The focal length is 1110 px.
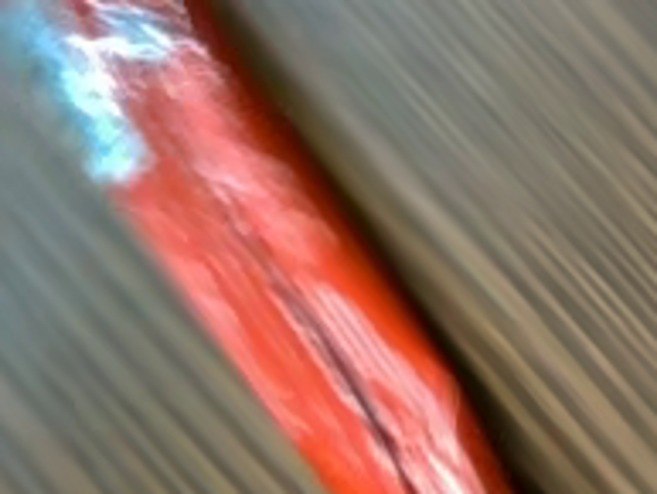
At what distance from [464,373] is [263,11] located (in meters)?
0.05

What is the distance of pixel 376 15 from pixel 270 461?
0.241 feet

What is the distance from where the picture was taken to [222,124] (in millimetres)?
157

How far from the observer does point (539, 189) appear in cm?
13.4

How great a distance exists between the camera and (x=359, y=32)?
0.14 meters

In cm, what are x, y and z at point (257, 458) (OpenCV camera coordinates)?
(-1.1, 3.4, 17.7)

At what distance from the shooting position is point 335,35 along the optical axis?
0.14m

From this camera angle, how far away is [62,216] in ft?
0.61

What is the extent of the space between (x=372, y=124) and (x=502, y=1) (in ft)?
0.08

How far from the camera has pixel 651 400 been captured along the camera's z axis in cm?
13.3

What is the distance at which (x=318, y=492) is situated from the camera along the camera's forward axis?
6.78 inches

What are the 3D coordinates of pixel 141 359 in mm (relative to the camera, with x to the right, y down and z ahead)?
(-30, 19, 185)

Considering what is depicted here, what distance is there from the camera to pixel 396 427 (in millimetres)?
154

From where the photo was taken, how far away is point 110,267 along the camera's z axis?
183 mm

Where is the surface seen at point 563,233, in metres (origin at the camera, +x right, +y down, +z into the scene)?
(0.029, -0.002, 0.133)

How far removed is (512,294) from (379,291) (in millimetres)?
20
